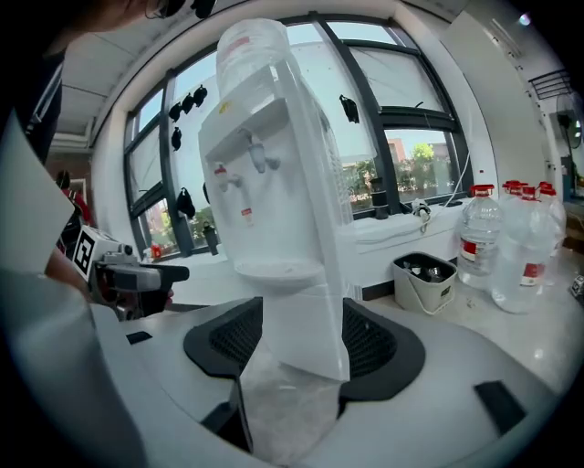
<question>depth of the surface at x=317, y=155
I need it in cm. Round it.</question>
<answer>18 cm</answer>
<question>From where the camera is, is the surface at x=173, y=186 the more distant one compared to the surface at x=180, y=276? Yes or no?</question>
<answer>yes</answer>
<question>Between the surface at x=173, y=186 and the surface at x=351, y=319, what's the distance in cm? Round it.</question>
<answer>150 cm</answer>
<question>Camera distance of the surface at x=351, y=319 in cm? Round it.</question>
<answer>9 cm</answer>
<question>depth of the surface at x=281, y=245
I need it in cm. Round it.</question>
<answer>28 cm</answer>
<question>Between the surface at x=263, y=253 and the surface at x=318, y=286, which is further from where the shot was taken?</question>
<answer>the surface at x=263, y=253</answer>
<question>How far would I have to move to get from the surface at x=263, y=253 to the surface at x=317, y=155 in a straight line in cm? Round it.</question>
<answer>23 cm</answer>
